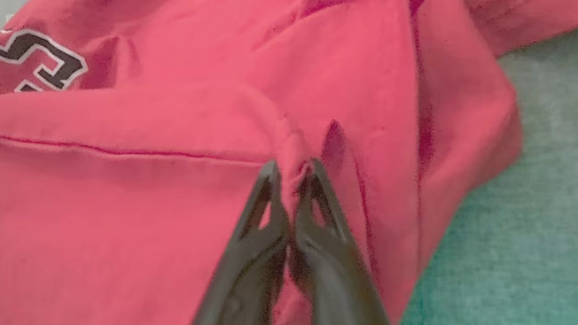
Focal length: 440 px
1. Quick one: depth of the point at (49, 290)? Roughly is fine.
15 centimetres
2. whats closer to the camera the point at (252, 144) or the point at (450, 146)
the point at (450, 146)
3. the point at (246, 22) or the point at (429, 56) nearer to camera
the point at (429, 56)
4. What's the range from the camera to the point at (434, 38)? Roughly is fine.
11 centimetres
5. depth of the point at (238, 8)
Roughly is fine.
19 centimetres
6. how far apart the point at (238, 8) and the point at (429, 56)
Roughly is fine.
10 centimetres
